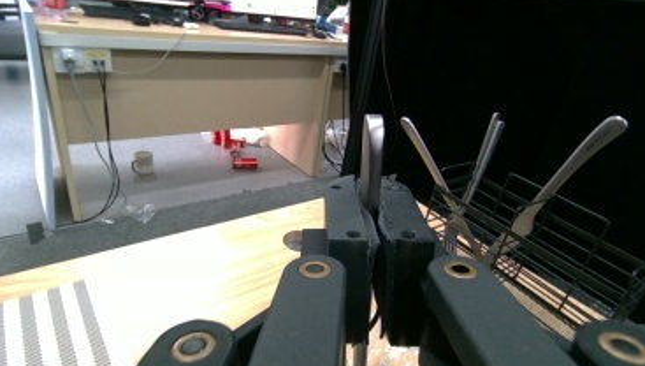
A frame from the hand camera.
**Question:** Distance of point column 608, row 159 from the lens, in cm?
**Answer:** Somewhere near 100.2 cm.

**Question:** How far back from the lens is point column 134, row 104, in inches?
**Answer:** 57.5 in.

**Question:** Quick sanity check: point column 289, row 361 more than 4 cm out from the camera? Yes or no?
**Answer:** Yes

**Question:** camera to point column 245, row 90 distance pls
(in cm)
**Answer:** Somewhere near 171.8 cm.

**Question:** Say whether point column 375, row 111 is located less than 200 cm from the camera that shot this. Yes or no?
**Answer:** Yes

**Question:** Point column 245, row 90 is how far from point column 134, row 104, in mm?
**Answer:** They're about 464 mm apart.

